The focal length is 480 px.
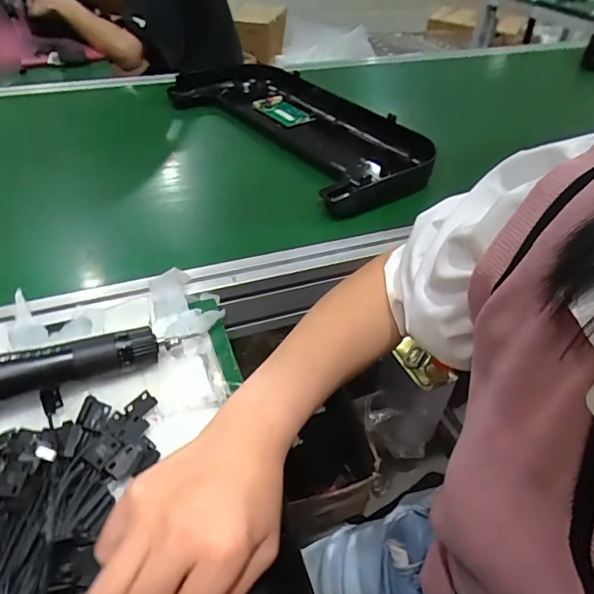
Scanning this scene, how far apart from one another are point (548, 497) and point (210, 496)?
0.534ft

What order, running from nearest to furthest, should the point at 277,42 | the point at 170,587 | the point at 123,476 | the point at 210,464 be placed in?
the point at 170,587 < the point at 210,464 < the point at 123,476 < the point at 277,42

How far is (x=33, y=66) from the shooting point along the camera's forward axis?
95.6cm

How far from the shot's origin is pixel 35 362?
357 mm

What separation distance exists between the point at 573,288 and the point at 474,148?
108.3 centimetres

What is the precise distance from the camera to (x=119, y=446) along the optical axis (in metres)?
0.333

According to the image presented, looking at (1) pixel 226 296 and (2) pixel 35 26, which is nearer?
(1) pixel 226 296

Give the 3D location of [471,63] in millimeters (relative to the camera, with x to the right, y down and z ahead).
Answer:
(385, -515, 1054)

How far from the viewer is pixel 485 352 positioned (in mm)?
273

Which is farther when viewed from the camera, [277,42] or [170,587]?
[277,42]

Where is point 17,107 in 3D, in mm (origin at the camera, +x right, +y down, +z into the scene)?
(-515, -349, 878)

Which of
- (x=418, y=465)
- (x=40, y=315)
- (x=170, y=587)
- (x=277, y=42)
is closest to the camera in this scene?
(x=170, y=587)

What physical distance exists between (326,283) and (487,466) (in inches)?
12.04

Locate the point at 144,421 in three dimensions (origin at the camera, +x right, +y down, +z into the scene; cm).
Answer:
(-11.4, 9.3, 35.5)

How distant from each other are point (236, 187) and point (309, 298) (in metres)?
0.298

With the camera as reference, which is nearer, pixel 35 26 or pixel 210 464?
pixel 210 464

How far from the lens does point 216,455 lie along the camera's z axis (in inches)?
10.70

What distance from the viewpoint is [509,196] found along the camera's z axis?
0.883 feet

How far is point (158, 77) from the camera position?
2.923ft

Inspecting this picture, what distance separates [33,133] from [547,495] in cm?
108.0

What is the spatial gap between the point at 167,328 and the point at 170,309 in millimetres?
26

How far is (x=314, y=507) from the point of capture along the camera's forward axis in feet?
3.122

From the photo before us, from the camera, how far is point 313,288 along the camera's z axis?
21.17 inches
